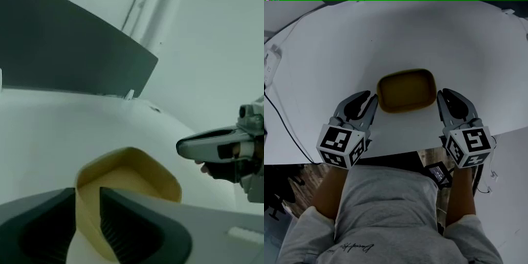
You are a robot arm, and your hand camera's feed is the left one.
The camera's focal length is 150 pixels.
In this photo, of the spot at (16, 114) and the dark upright panel at pixel (47, 42), the one closer to the camera is the spot at (16, 114).
The range from the camera to the spot at (9, 40) is 199 millimeters.
The camera sees the spot at (12, 135) at a depth of 184 millimeters.
Between the spot at (97, 26) and the spot at (86, 136), the more distant from the lens is the spot at (97, 26).
The depth of the spot at (153, 125) is 593 millimeters.
